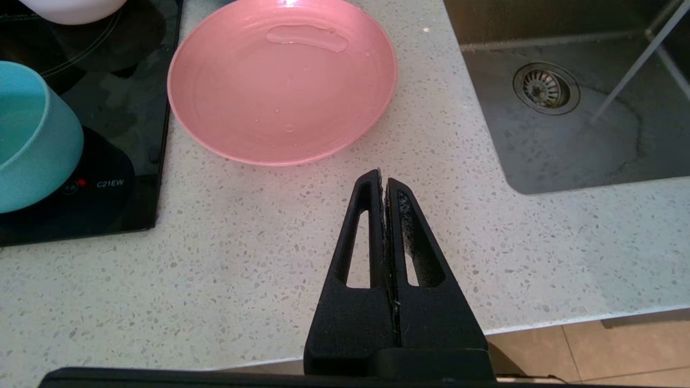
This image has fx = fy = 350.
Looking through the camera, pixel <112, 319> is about 9.7 in away.
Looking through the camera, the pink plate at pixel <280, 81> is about 13.6 in away.
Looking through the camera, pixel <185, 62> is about 12.8 in away.
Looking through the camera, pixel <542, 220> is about 11.0 in away.
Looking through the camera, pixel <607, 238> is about 10.7 in away.
